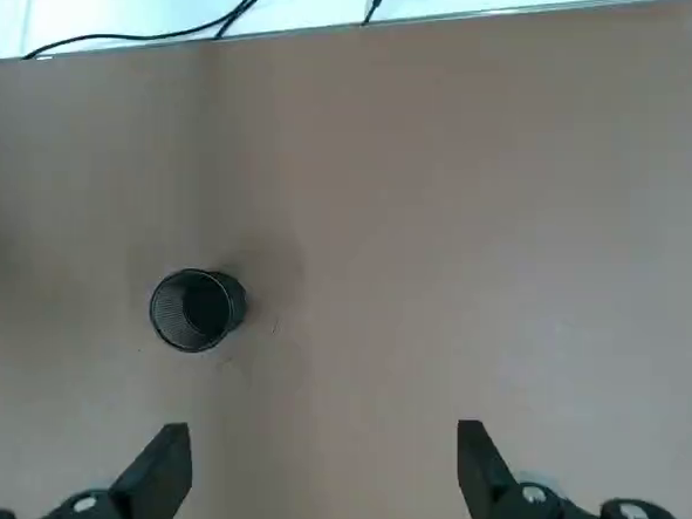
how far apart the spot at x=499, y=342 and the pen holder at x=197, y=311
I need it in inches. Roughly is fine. 15 in
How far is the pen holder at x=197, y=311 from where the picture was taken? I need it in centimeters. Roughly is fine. 58 cm
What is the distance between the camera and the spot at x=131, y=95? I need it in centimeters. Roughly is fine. 59 cm
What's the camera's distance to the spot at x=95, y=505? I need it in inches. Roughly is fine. 4 in
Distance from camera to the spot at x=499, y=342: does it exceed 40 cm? yes
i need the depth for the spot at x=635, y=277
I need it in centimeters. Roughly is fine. 57 cm
